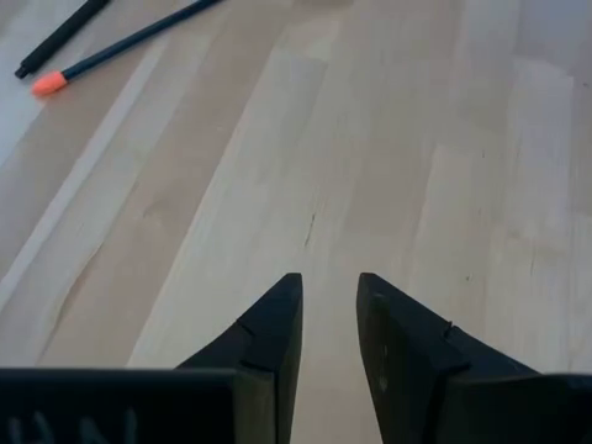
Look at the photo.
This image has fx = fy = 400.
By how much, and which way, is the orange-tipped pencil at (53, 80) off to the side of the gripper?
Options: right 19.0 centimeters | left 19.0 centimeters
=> left 19.0 centimeters
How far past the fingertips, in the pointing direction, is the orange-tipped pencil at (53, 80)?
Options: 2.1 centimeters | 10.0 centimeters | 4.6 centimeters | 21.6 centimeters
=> 21.6 centimeters
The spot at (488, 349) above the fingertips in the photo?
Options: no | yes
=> no
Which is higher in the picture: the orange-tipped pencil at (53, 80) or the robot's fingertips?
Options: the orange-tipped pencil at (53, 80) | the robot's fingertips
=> the orange-tipped pencil at (53, 80)
